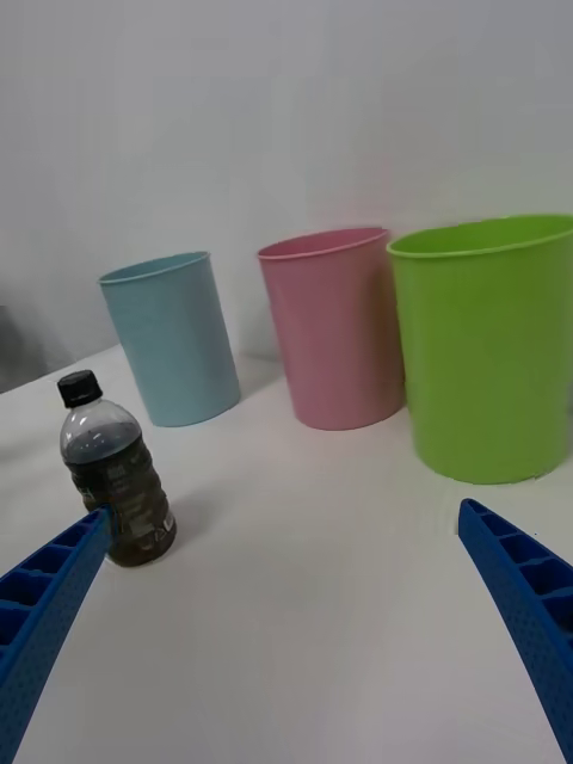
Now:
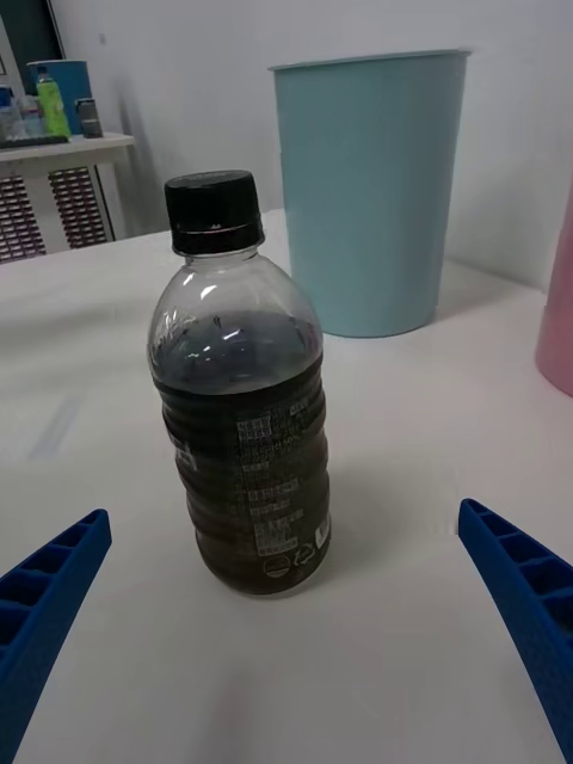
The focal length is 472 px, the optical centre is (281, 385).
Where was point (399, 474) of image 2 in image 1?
[215, 491]
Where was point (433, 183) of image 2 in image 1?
[208, 324]
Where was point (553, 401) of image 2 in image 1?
[300, 430]
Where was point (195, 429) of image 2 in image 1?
[89, 479]
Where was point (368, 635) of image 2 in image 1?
[198, 562]
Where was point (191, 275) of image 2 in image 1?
[74, 415]
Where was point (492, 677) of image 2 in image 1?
[253, 557]
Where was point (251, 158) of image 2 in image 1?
[101, 304]
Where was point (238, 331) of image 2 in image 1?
[99, 434]
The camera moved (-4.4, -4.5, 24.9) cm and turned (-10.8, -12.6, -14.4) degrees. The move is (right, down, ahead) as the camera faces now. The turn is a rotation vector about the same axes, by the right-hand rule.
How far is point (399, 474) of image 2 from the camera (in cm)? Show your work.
In image 1: (215, 491)
Lens distortion: small
Without the rotation = (215, 491) rotated by (10.8, 12.6, 14.4) degrees = (306, 394)
Disparity in x = 306 − 399 = -93 px
Pixels from centre = 306 − 281 = 25 px
Depth = (focal length × move right − pixels from centre × move ahead) ÷ disparity = (472 × (-4.4) − 25 × 24.9) ÷ (-93) = (-2076.8 − 622.5) ÷ (-93) = -2699.3 ÷ (-93) = 29.0 cm
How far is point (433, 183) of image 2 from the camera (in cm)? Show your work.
In image 1: (208, 324)
Lens distortion: small
Without the rotation = (208, 324) rotated by (10.8, 12.6, 14.4) degrees = (340, 227)
Disparity in x = 340 − 433 = -93 px
Pixels from centre = 340 − 281 = 59 px
Depth = (focal length × move right − pixels from centre × move ahead) ÷ disparity = (472 × (-4.4) − 59 × 24.9) ÷ (-93) = (-2076.8 − 1469.1) ÷ (-93) = -3545.9 ÷ (-93) = 38.1 cm
